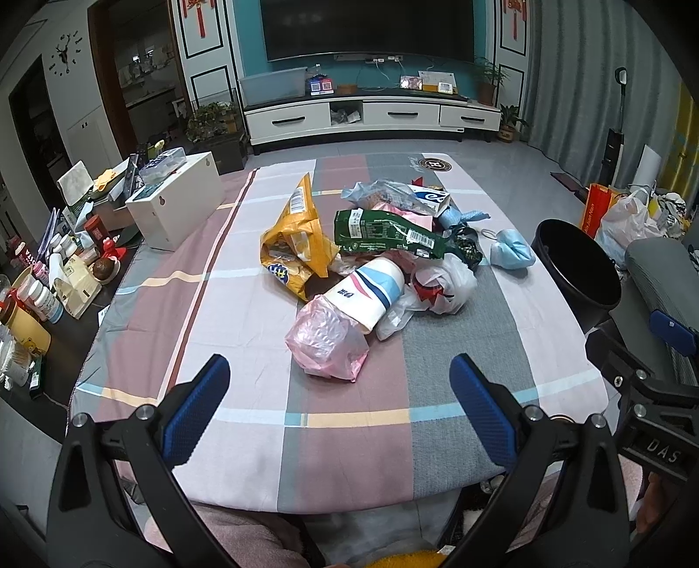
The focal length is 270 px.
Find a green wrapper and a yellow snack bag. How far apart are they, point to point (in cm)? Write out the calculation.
Green wrapper: pixel (385, 231), depth ~ 29.7 cm
Yellow snack bag: pixel (295, 244), depth ~ 29.7 cm
Offset in the image plane ~ 10.1 cm
Depth offset = 29.7 - 29.7 = 0.0 cm
Straight-line distance = sqrt(offset in the image plane**2 + depth offset**2) = sqrt(10.1**2 + 0.0**2) = 10.1 cm
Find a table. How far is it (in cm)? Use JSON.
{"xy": [227, 306], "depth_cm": 34.2}
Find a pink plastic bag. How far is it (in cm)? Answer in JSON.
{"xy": [325, 342], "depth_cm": 23.7}
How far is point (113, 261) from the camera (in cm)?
40.3
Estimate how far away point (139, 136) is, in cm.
203.9
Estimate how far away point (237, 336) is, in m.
0.310
